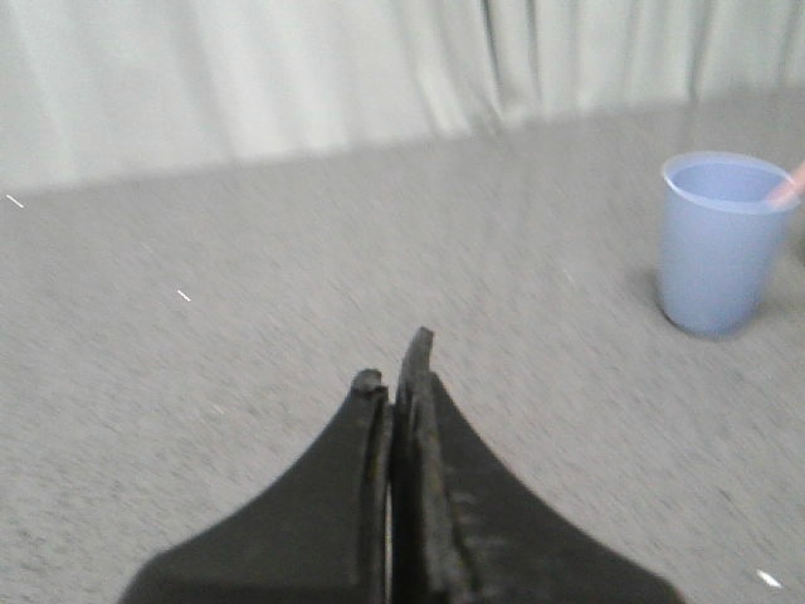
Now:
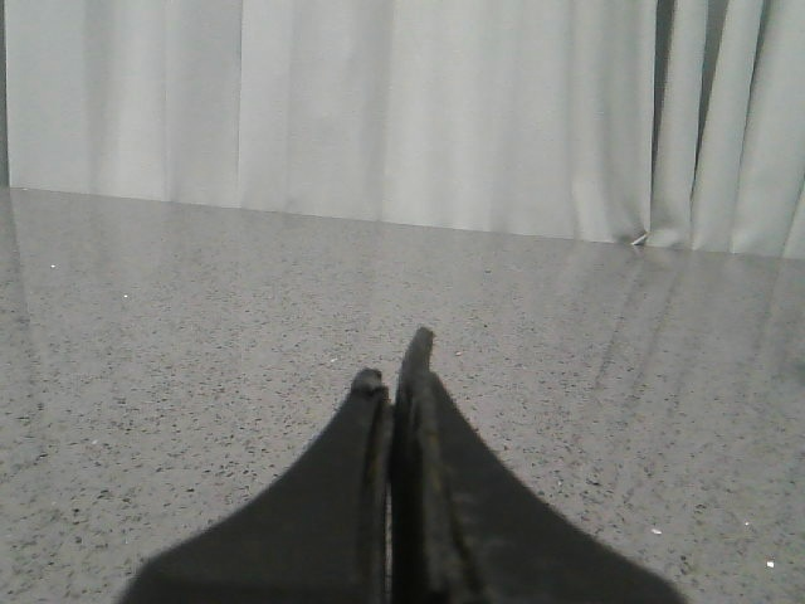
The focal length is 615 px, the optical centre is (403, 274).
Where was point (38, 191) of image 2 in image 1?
out of view
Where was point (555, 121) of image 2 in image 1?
[386, 17]
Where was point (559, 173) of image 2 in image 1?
[402, 70]
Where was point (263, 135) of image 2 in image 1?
[70, 96]
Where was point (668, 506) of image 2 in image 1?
hidden
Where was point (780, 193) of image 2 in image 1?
[616, 44]
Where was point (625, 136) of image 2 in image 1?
[460, 19]
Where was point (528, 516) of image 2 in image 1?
on the gripper
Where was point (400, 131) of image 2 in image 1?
[224, 59]
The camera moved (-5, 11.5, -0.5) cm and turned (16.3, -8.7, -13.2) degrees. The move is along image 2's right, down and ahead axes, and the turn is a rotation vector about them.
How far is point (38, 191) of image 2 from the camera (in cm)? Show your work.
Same point in image 1: out of view, so can't triangulate
Depth ~ 79.2 cm
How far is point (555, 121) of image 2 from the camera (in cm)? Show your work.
Same point in image 1: (386, 17)
Lens distortion: small
Corrected for the turn = (386, 17) rotated by (-16.3, 8.7, 13.2) degrees = (514, 215)
Parallax in y = 215 - 121 = 94 px
Pixels from centre = 215 - 274 = -59 px
Depth = (focal length * move down - pixels from centre * move ahead) / parallax = (615 * 11.5 - (-59) * (-0.5)) / 94 = (7072.5 - 29.5) / 94 = 7043 / 94 = 74.9 cm
